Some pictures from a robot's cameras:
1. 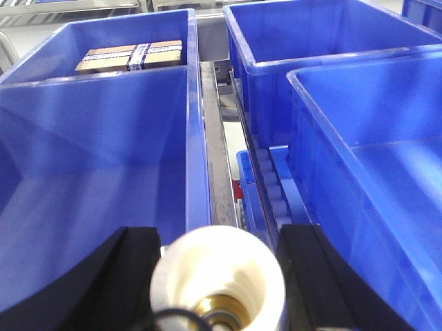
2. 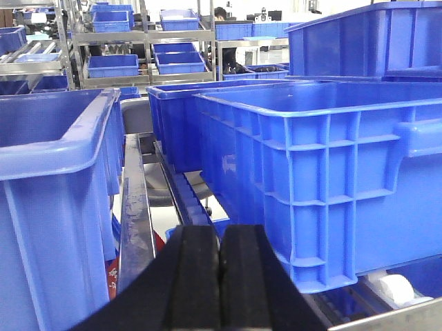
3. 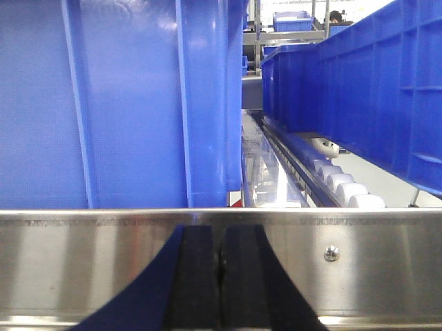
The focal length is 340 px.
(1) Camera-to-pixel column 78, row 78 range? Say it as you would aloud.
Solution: twenty-two centimetres
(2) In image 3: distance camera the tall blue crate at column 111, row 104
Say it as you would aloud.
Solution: twenty-two centimetres
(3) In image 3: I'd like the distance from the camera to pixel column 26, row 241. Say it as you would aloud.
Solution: twenty-two centimetres
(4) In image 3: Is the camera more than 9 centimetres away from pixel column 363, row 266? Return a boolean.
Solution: true
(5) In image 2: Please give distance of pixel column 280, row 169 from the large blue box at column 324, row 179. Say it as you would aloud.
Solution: three centimetres
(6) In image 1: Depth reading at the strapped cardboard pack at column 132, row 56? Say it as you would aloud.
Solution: eighty-seven centimetres
